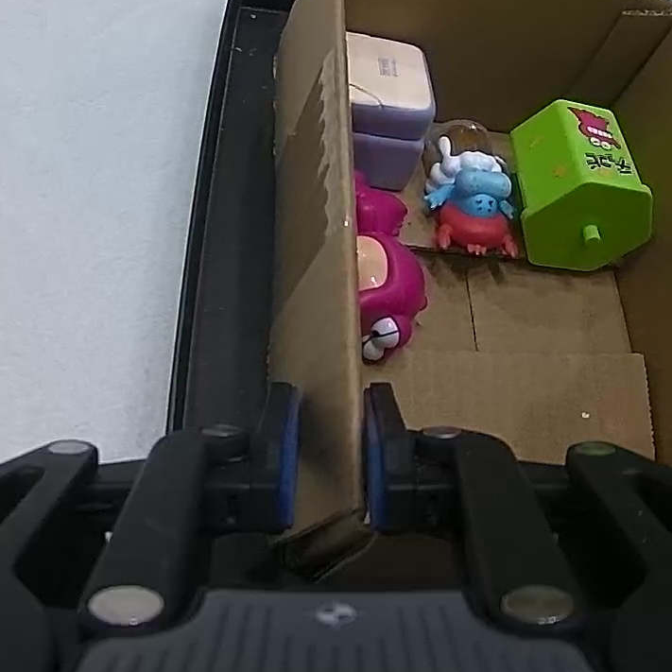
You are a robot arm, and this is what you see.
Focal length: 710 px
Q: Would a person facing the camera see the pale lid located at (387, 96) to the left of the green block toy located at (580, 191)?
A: no
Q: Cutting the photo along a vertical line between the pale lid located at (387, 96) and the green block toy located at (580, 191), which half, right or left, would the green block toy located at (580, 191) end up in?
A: right
